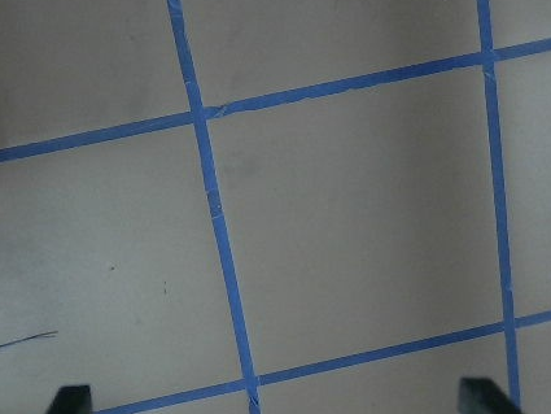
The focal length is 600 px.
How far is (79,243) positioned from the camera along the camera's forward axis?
480 mm

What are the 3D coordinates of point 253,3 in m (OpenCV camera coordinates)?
(-0.017, -0.156, 0.451)

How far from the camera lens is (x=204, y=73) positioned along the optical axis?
0.460 metres

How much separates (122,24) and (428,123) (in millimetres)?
258

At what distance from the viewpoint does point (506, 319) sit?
56.1cm

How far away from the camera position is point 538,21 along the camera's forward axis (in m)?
0.491

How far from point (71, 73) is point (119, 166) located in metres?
0.081

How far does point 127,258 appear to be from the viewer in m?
0.490

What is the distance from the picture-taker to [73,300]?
49.2cm

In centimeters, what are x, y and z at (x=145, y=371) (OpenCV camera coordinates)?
(-11.2, 14.2, 51.9)

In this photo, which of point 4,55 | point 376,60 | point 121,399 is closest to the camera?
point 4,55

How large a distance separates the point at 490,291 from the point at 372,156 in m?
0.167

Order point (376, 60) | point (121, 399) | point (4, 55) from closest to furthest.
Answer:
point (4, 55) < point (376, 60) < point (121, 399)

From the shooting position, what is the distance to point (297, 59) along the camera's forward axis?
0.468 meters

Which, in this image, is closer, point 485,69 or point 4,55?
point 4,55

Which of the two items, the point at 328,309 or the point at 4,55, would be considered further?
the point at 328,309

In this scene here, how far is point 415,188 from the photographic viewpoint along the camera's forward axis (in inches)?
20.19

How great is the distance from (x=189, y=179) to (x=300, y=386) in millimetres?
213

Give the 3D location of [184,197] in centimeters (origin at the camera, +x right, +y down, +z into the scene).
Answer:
(-7.4, -0.7, 48.4)

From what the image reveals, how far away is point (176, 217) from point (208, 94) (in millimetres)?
103

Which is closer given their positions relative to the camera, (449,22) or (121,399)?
(449,22)

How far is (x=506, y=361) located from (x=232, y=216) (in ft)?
0.952

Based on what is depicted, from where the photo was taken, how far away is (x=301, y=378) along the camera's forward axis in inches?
21.43
